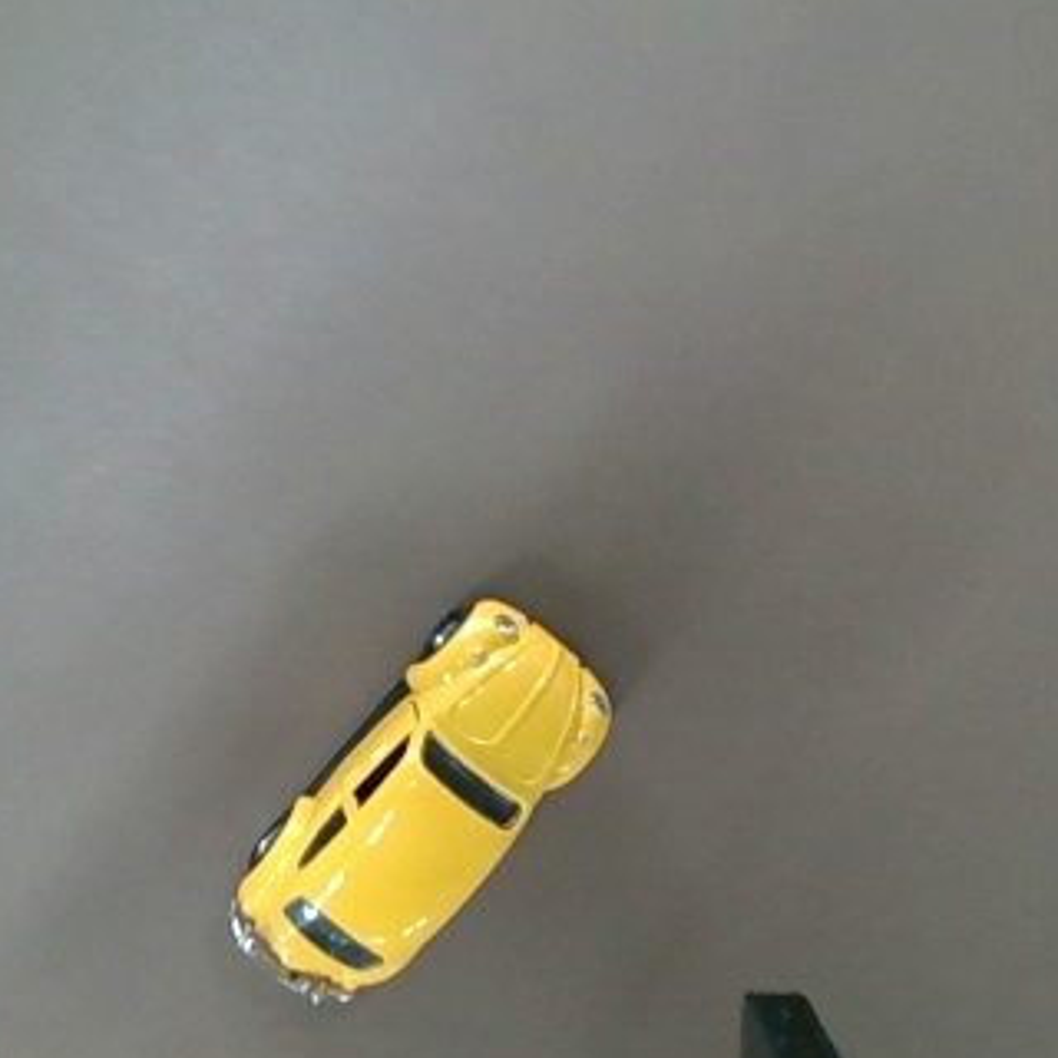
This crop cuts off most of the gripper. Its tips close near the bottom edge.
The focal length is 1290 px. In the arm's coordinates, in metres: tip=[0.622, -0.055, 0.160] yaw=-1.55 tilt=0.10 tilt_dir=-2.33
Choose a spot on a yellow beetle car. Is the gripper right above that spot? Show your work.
Yellow beetle car: pixel (421, 798)
Where the gripper would land: (361, 679)
Offset right in the image ≈ 0.014 m
Offset up in the image ≈ -0.019 m
Image right, in the arm's axes = (cos(yaw), sin(yaw)) = (cos(-1.55), sin(-1.55)) = (0.021, -1.000)
Image up, in the arm's axes = (-sin(yaw), cos(yaw)) = (1.000, 0.021)
Move = offset right × image right + offset up × image up = 0.014 × (0.021, -1.000) + (-0.019) × (1.000, 0.021) = (-0.019, -0.014) m
New position = tip + move = (0.622, -0.055) + (-0.019, -0.014) = (0.603, -0.069) m
Length of the move = √((-0.019)² + (-0.014)²) = 0.024 m
Lined up (within 0.02 m)? 0.024 ≥ 0.02, so no
